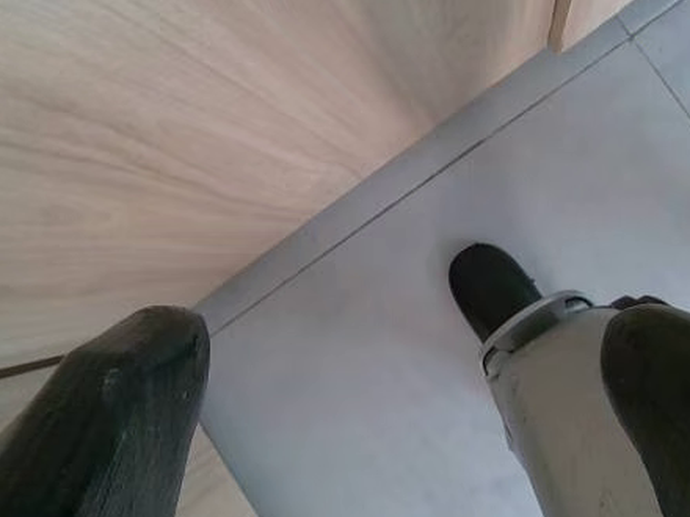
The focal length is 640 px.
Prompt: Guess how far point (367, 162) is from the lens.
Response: ~57 cm

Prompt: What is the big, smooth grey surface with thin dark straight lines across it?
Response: It looks like a tiled floor.

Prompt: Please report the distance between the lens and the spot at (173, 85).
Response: ~26 cm

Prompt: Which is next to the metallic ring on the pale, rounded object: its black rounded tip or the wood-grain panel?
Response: The black rounded tip is next to the metallic ring.

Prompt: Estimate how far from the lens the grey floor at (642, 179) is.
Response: ~59 cm

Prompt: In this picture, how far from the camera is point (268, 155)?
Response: ~40 cm

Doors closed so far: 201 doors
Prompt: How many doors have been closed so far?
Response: 201 doors

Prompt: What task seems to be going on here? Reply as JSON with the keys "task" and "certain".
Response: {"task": "moving the gripper near a light wooden panel, with the exact goal unclear", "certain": false}

